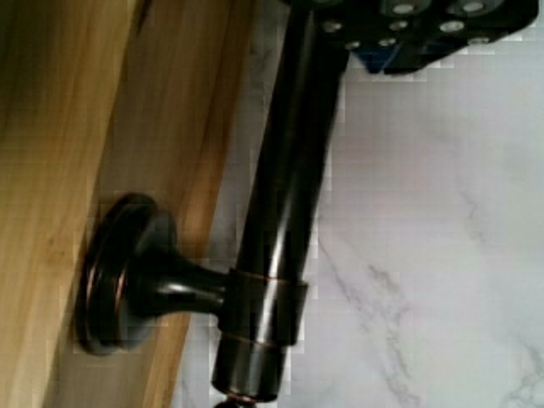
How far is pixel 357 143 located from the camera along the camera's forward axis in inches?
9.31

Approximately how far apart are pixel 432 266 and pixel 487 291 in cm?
2.5

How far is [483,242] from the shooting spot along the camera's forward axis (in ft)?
0.741

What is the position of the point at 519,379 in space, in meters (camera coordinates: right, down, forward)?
(0.103, 0.073, 0.218)

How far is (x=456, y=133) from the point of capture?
0.761 feet

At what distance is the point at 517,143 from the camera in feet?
0.751

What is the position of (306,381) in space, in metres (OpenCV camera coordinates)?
(0.015, 0.076, 0.227)

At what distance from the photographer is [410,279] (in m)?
0.227

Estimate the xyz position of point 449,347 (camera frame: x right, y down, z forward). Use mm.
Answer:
(75, 61, 222)

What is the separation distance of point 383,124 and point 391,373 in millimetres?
108

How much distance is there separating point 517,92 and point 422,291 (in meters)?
0.098

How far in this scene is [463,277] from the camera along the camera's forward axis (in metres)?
0.225

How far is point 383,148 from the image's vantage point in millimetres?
235

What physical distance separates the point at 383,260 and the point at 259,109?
0.086 m

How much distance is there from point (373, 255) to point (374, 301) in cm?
2.0

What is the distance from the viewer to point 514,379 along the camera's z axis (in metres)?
0.219

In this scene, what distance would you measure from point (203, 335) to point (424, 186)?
0.379 ft

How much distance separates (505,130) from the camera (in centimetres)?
23.0
